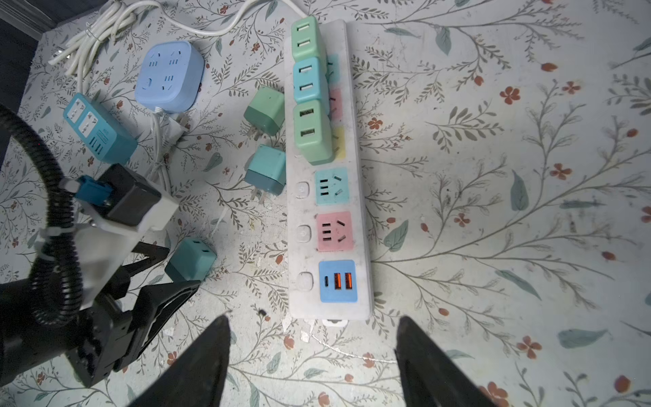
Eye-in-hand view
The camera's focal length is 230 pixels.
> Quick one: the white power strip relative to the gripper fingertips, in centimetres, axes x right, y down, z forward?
[1.7, 2.7, 11.4]
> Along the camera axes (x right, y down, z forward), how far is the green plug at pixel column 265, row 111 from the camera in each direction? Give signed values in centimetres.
[-5.7, -9.7, 27.3]
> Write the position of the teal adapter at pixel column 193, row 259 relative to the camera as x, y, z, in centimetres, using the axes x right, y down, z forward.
[-13.8, 6.6, 26.4]
